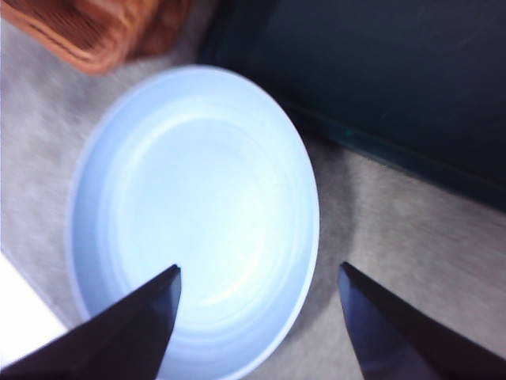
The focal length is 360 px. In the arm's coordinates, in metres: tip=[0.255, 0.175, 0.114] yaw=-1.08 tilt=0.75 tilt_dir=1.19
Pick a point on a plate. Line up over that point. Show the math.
Plate: pixel (193, 214)
Where the gripper would land: (339, 267)
Error right in the picture ≈ -0.101 m
Error up in the picture ≈ 0.032 m
Picture right, in the arm's axes = (cos(yaw), sin(yaw)) = (cos(-1.08), sin(-1.08)) = (0.471, -0.882)
Picture up, in the arm's axes = (-sin(yaw), cos(yaw)) = (0.882, 0.471)
Move = error right × picture right + error up × picture up = -0.101 × (0.471, -0.882) + 0.032 × (0.882, 0.471) = (-0.019, 0.104) m
Target = tip + move = (0.255, 0.175) + (-0.019, 0.104) = (0.236, 0.279) m
Distance to move = √((-0.019)² + 0.104²) = 0.106 m
Lined up before moving (within 0.02 m)? 0.106 ≥ 0.02, so no
